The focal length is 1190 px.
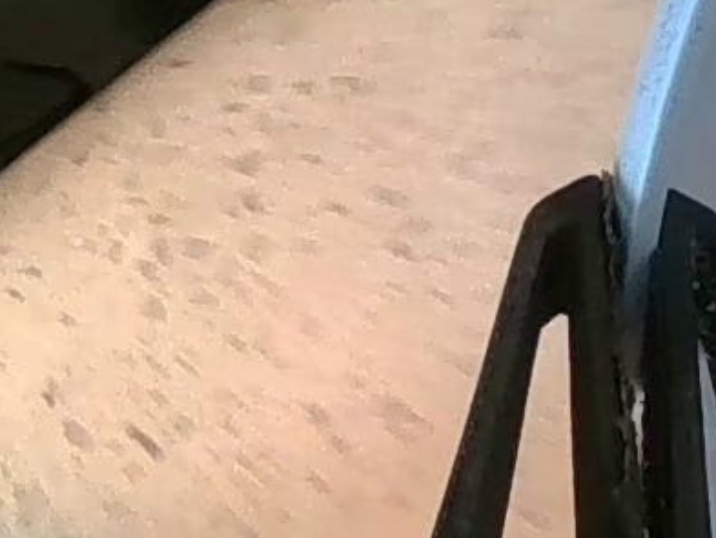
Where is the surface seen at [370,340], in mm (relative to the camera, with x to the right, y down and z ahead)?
(3, 12, 198)

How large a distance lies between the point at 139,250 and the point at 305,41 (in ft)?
0.14

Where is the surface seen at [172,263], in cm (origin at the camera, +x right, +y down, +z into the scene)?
(-2.9, -0.1, 19.2)

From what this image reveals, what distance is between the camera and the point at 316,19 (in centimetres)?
18.3

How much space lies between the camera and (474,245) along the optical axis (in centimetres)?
19.5

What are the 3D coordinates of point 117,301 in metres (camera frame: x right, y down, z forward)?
(-0.037, 0.005, 0.192)

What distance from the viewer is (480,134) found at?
0.620ft

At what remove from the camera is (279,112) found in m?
0.19

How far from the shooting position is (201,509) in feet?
0.66

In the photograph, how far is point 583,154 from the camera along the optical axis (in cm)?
19.1

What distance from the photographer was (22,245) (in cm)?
18.9

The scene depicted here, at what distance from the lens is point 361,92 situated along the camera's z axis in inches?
7.32

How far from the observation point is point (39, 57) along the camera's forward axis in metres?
0.18

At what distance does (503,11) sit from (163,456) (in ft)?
0.30

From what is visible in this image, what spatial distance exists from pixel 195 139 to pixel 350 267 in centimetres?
3.2
